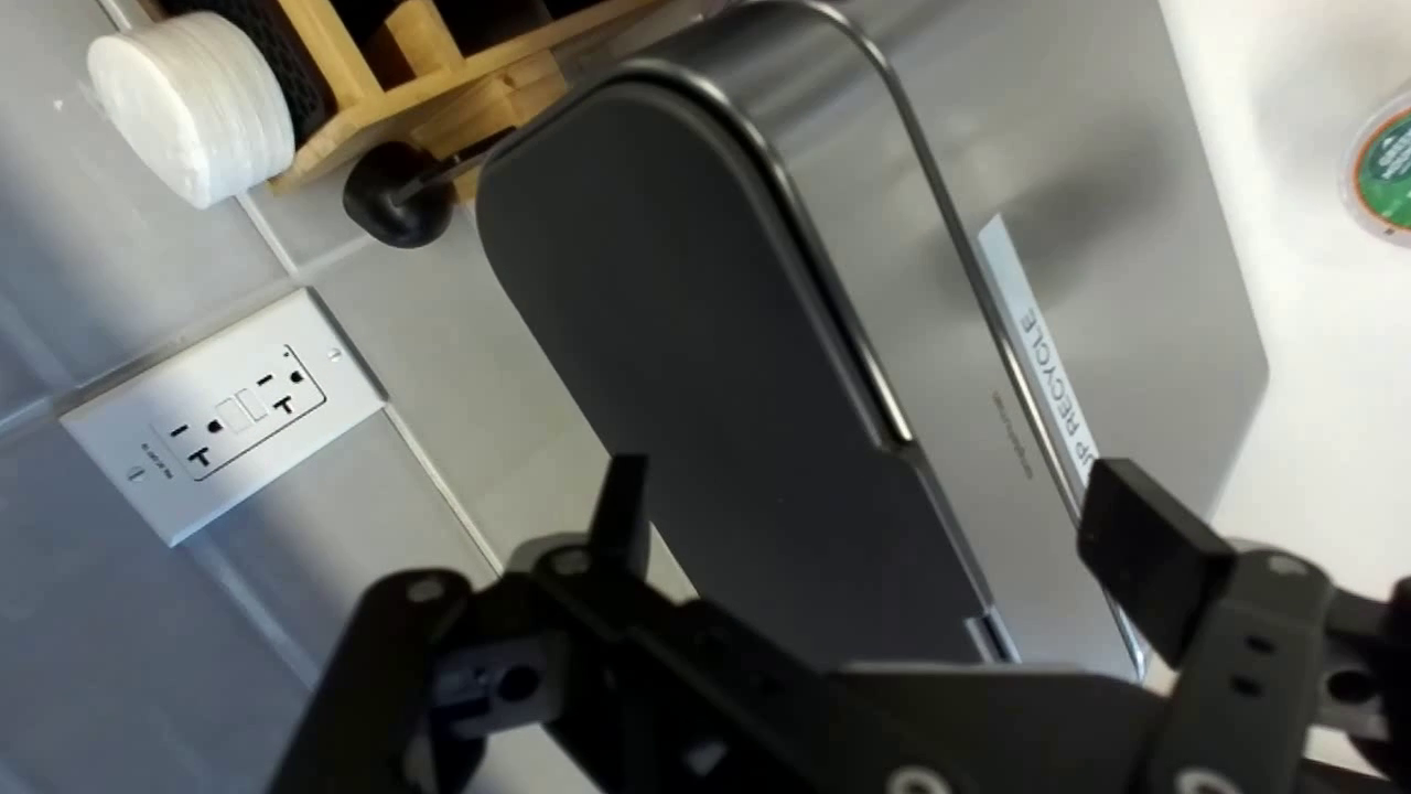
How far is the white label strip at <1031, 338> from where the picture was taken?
It's about 0.211 m away.
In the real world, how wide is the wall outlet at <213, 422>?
0.068 m
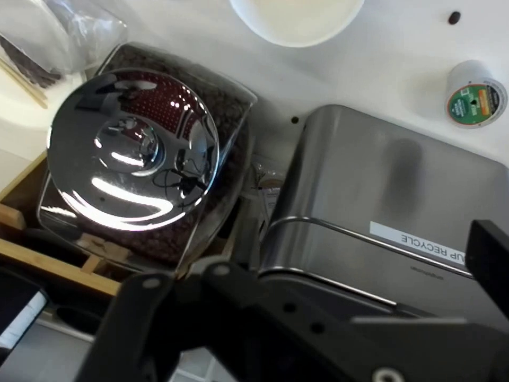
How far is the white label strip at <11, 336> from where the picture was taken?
It's about 0.388 m away.
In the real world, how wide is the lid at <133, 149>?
0.124 m
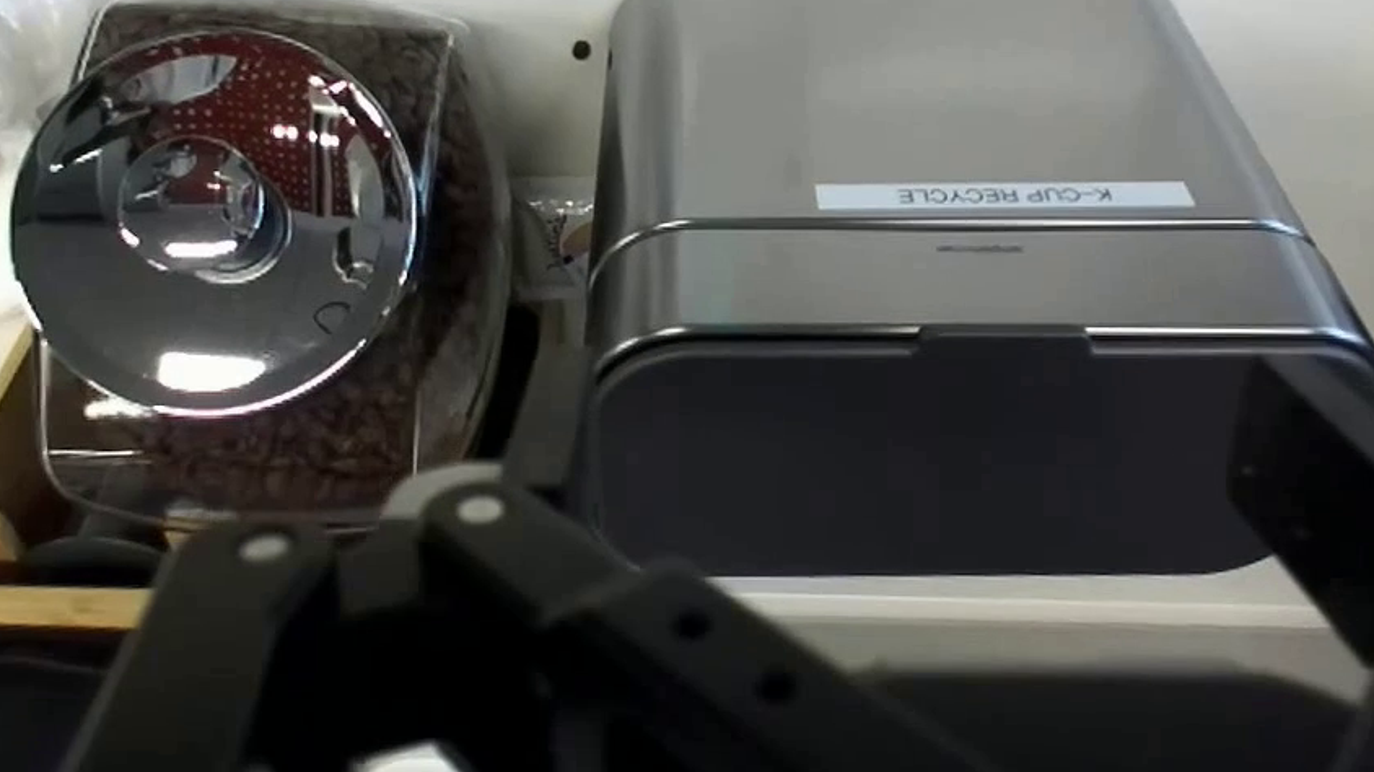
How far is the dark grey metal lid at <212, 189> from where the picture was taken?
It's about 0.383 m away.
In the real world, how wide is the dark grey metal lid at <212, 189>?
0.124 m
